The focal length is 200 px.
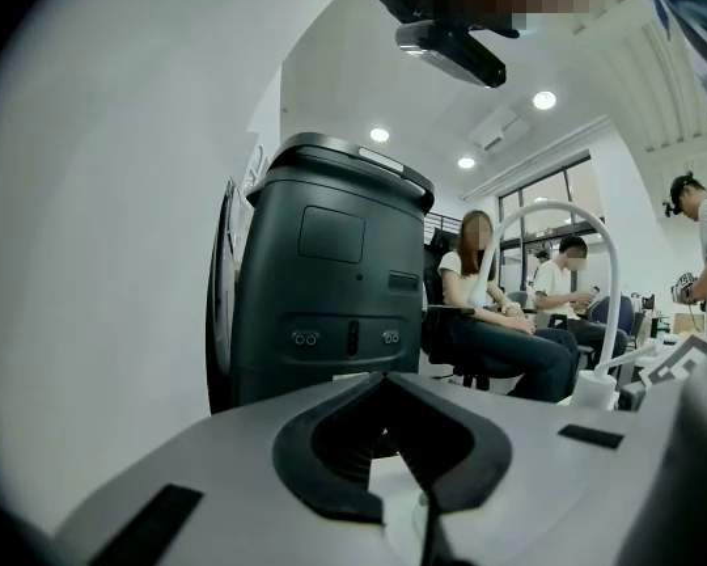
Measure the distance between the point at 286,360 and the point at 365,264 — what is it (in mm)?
290

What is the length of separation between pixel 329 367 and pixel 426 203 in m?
0.531

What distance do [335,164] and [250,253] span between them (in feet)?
0.930

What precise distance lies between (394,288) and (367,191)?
0.858 ft

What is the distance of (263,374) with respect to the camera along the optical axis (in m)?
0.407

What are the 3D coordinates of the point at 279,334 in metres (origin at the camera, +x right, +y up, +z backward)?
(-0.161, -0.111, -0.416)

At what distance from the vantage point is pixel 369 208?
0.480 metres

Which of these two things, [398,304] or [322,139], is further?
[398,304]

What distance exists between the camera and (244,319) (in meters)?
0.412

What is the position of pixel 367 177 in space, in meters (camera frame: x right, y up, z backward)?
(0.030, 0.266, -0.460)

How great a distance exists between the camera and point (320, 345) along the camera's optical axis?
1.446 ft

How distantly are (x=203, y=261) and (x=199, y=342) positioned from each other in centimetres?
13.4

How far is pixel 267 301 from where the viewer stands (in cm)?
41.1

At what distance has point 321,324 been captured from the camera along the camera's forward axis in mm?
443

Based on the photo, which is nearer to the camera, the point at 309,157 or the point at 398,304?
the point at 309,157

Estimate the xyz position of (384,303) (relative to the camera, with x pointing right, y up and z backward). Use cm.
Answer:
(7.8, -5.3, -50.1)

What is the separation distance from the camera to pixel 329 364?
0.447 meters

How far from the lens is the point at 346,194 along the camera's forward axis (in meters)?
0.456

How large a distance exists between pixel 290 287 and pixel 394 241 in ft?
0.944

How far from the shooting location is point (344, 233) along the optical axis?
1.508ft

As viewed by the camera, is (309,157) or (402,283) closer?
(309,157)
